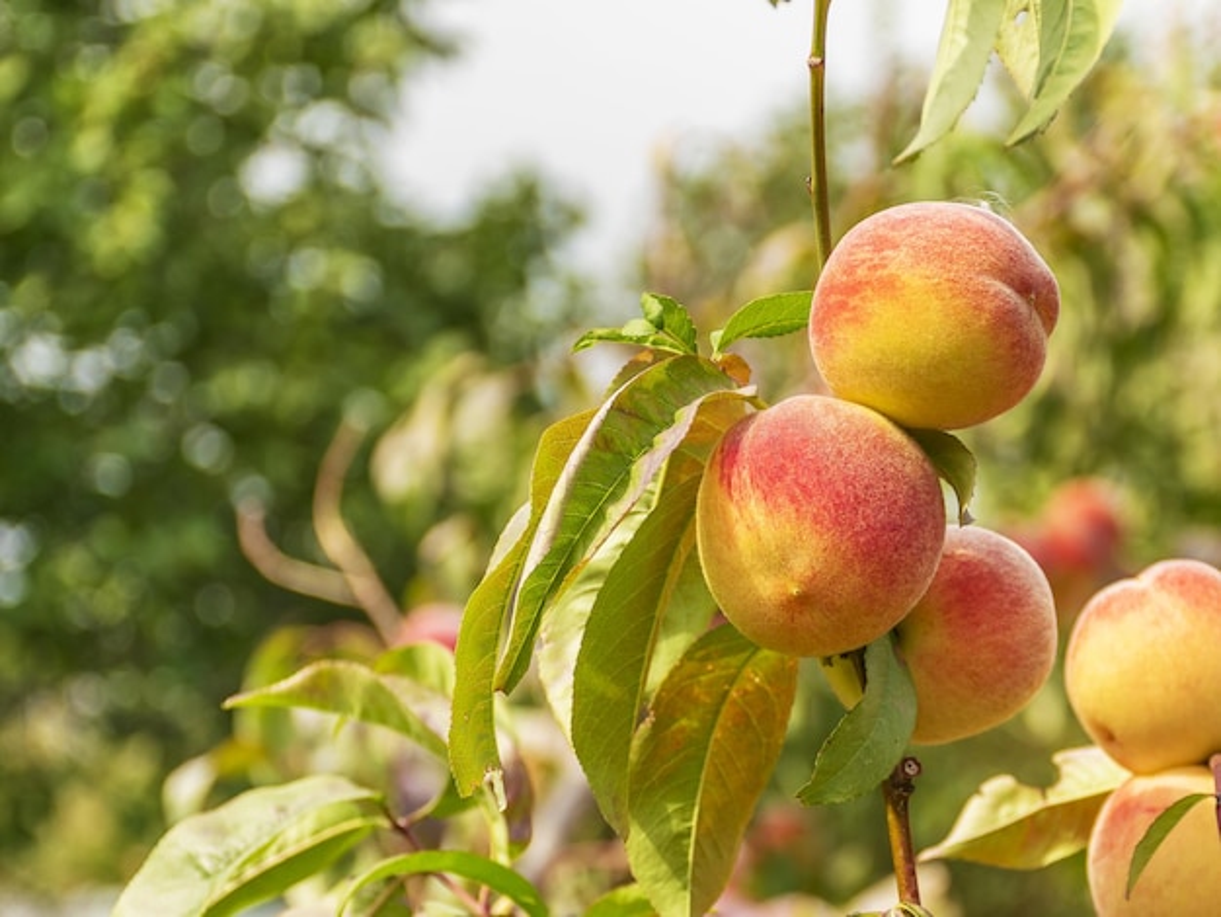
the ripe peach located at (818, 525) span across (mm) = 70
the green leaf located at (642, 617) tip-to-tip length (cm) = 12.7
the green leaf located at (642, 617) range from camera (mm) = 723
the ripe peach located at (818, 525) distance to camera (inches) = 26.5
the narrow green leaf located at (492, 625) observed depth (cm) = 65.8
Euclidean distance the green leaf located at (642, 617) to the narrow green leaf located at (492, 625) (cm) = 7.7
